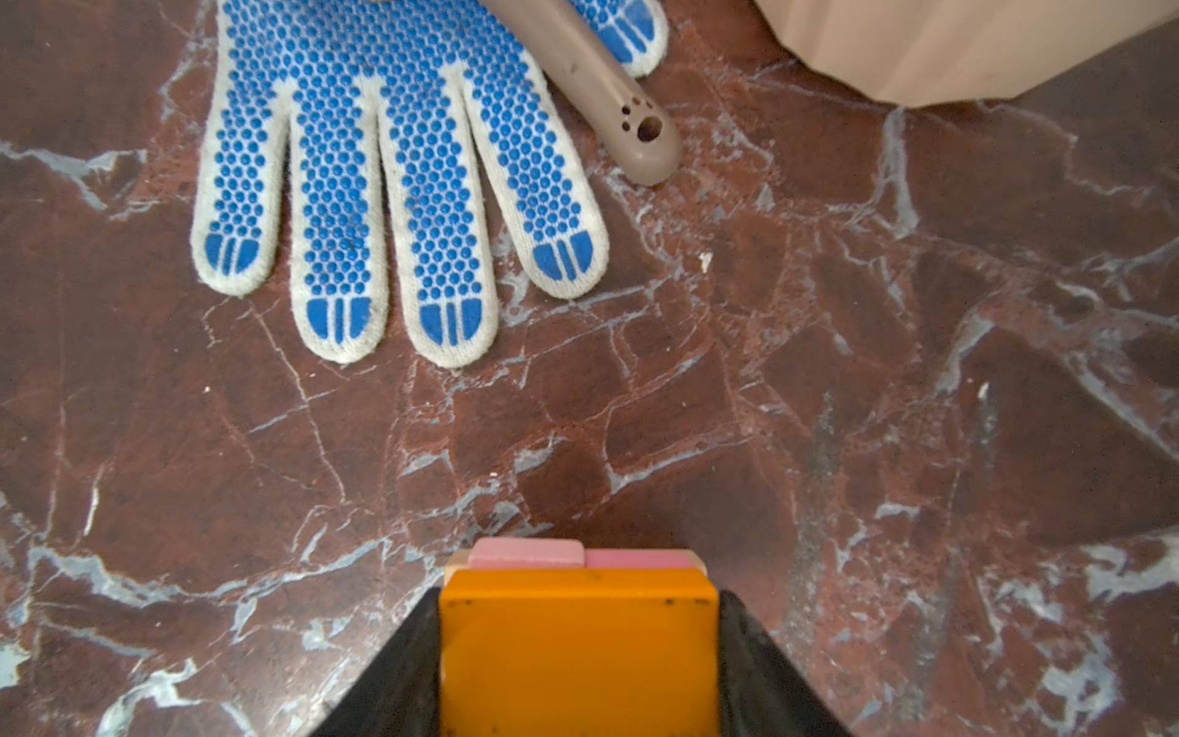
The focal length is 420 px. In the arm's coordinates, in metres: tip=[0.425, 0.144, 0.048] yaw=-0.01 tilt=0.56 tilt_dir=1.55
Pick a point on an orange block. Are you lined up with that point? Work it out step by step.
Orange block: pixel (578, 663)
Spot straight below the gripper: (569, 610)
Gap right in the image ≈ 0.002 m
Gap up in the image ≈ -0.006 m
Image right, in the arm's axes = (cos(yaw), sin(yaw)) = (cos(-0.01), sin(-0.01)) = (1.000, -0.010)
Image up, in the arm's axes = (-sin(yaw), cos(yaw)) = (0.010, 1.000)
Move = gap right × image right + gap up × image up = 0.002 × (1.000, -0.010) + (-0.006) × (0.010, 1.000) = (0.002, -0.006) m
Target = tip + move = (0.425, 0.144) + (0.002, -0.006) = (0.427, 0.138) m
Distance to move = √(0.002² + (-0.006)²) = 0.006 m
Lined up (within 0.02 m)? 0.006 < 0.02, so yes
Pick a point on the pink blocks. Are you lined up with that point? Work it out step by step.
Pink blocks: pixel (530, 553)
Spot straight below the gripper: (569, 610)
Gap right in the image ≈ -0.010 m
Gap up in the image ≈ 0.008 m
Image right, in the arm's axes = (cos(yaw), sin(yaw)) = (cos(-0.01), sin(-0.01)) = (1.000, -0.010)
Image up, in the arm's axes = (-sin(yaw), cos(yaw)) = (0.010, 1.000)
Move = gap right × image right + gap up × image up = -0.010 × (1.000, -0.010) + 0.008 × (0.010, 1.000) = (-0.010, 0.008) m
Target = tip + move = (0.425, 0.144) + (-0.010, 0.008) = (0.415, 0.152) m
Distance to move = √((-0.010)² + 0.008²) = 0.013 m
Lined up (within 0.02 m)? 0.013 < 0.02, so yes
